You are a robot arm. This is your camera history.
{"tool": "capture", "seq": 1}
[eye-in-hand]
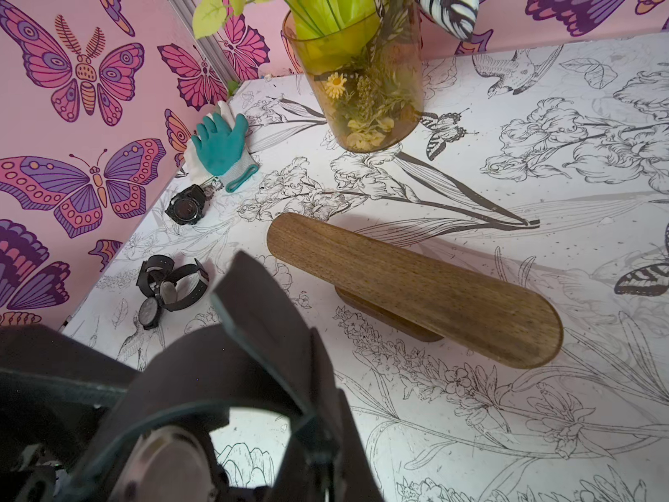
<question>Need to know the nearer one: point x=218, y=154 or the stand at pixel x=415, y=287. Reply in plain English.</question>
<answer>The stand at pixel x=415, y=287, by the look of it.</answer>
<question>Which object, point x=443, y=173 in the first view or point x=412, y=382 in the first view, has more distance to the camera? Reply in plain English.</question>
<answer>That's point x=443, y=173 in the first view.</answer>
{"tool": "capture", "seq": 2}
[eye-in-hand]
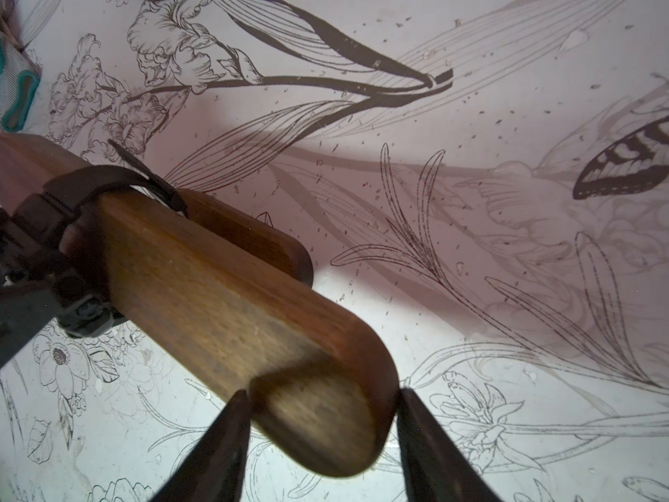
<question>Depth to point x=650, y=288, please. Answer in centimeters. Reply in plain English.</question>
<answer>The depth is 12.4 cm.</answer>
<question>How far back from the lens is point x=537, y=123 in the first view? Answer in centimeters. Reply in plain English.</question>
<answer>The depth is 35.0 cm.</answer>
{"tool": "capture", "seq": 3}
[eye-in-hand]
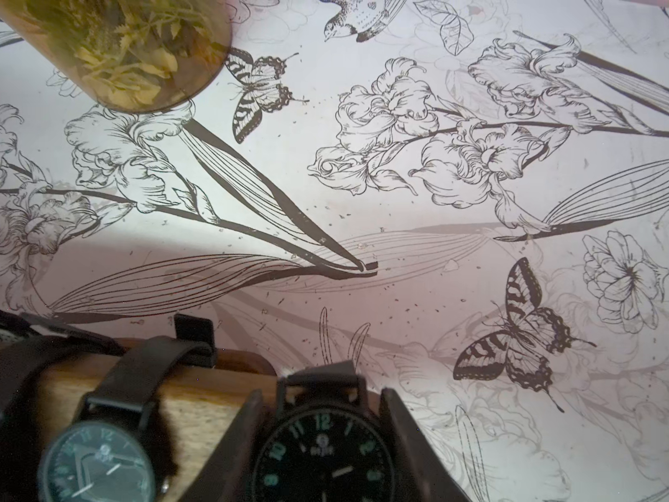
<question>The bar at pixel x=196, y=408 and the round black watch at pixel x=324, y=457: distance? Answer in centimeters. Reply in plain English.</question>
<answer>Approximately 5.0 cm.</answer>
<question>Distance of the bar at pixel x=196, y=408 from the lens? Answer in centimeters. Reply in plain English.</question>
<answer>9.7 cm.</answer>
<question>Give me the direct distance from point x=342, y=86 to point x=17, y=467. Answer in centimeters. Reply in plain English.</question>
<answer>Somewhere around 27.1 cm.</answer>
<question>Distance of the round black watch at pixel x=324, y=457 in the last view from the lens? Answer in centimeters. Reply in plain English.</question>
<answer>Maybe 7.6 cm.</answer>
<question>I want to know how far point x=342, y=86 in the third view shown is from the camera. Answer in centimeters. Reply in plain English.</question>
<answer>Somewhere near 23.8 cm.</answer>
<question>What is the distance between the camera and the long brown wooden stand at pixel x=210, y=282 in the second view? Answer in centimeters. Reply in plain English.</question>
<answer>Somewhere near 9.4 cm.</answer>
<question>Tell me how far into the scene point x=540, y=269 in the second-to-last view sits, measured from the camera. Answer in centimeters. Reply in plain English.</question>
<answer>The depth is 13.7 cm.</answer>
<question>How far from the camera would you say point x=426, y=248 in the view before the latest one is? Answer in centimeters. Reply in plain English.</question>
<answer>15.5 cm.</answer>
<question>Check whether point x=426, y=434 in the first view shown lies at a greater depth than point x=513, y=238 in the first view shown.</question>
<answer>No</answer>
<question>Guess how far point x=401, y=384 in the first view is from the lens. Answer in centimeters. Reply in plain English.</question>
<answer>Its depth is about 27.0 cm.</answer>
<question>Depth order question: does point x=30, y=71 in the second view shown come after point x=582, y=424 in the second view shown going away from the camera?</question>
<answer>Yes</answer>
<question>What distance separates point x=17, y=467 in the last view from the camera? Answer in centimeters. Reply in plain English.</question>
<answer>Estimated at 9.1 cm.</answer>
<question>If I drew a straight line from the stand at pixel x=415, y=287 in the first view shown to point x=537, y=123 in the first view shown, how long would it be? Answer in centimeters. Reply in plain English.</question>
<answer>Roughly 28.0 cm in a straight line.</answer>
